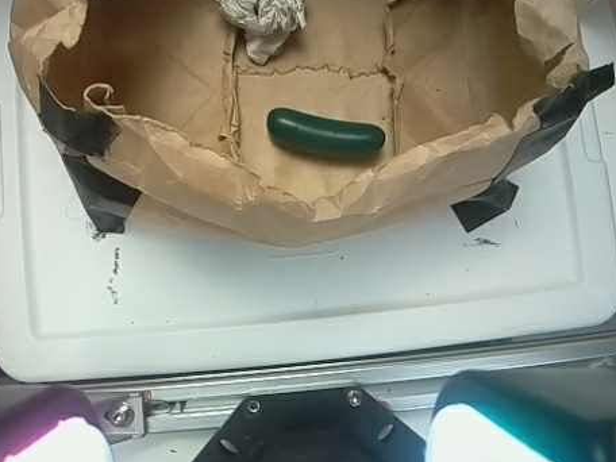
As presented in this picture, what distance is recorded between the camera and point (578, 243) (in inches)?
11.87

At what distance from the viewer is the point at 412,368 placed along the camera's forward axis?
27.4 centimetres

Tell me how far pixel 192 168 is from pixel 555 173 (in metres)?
0.254

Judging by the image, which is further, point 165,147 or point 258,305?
point 258,305

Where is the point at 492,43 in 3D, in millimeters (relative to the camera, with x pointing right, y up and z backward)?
(117, 118, -294)

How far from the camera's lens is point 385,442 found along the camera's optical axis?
0.801ft

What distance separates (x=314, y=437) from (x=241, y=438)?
0.045 meters

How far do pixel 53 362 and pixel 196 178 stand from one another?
0.189 meters

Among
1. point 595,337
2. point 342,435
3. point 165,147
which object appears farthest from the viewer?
point 595,337

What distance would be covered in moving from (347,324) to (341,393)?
0.042 meters

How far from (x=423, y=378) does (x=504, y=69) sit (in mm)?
196

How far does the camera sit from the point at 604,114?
315mm

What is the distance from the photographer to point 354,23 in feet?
0.999

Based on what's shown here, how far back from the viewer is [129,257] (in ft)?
0.897

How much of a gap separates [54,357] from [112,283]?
0.060m

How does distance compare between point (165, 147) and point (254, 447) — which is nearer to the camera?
point (165, 147)

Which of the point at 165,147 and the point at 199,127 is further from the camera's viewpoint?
the point at 199,127

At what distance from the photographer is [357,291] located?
28.3 centimetres

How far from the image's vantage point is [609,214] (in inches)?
12.07

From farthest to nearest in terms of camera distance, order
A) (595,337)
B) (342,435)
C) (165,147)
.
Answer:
1. (595,337)
2. (342,435)
3. (165,147)

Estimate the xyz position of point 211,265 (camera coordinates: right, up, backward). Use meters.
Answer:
(-0.060, -0.021, -0.277)

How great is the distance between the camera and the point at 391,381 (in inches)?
10.79

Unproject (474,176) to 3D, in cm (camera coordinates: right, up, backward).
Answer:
(6.5, 2.1, -18.1)
